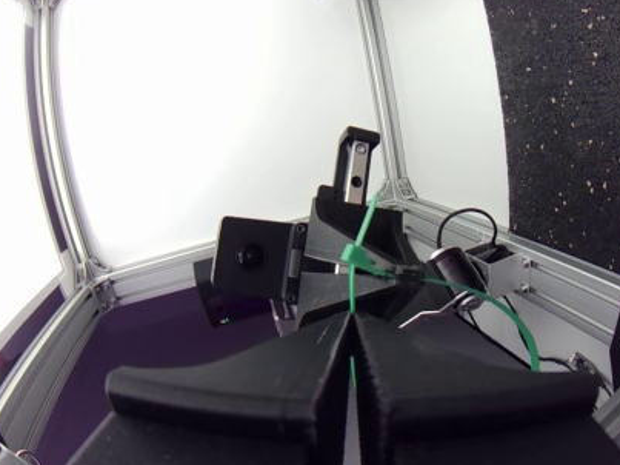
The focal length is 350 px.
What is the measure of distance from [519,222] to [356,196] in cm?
35.9

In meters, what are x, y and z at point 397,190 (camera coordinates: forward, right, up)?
(0.772, 0.198, 0.096)

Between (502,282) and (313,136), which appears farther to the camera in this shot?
(313,136)

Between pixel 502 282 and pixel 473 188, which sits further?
pixel 473 188

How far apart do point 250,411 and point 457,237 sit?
0.593m

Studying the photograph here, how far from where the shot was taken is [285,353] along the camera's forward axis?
0.203ft

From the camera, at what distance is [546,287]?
0.374 meters

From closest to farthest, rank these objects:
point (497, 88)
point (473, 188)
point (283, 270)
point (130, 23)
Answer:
point (283, 270) < point (497, 88) < point (473, 188) < point (130, 23)

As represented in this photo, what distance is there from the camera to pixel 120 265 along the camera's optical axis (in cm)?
72.3

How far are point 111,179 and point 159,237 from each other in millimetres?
171

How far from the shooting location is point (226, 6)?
63.2 centimetres

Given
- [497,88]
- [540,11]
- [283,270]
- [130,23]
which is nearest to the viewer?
[283,270]

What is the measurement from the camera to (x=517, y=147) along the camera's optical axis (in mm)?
396

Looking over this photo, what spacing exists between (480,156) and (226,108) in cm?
50.9

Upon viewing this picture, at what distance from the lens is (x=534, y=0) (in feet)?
0.911

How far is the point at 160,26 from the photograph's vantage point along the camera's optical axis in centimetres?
61.3

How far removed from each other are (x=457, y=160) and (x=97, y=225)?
761 millimetres

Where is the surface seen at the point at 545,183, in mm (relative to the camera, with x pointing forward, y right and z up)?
(364, 293, 61)

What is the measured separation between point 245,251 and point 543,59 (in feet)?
1.266

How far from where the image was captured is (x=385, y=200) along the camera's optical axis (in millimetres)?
782

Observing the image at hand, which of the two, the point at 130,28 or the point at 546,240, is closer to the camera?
the point at 546,240

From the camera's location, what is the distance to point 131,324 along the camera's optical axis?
266.9 cm

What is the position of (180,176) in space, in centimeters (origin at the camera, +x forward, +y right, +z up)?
(71.1, -28.0, 11.8)
